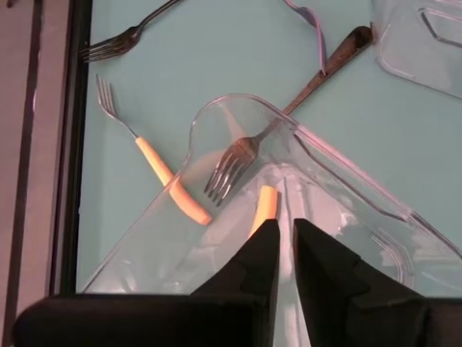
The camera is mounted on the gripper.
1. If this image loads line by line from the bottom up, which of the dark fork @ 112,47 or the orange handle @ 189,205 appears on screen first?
The orange handle.
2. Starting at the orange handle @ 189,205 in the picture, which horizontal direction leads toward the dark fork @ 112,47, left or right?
Left.
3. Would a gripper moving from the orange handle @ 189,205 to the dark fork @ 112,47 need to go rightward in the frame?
No.
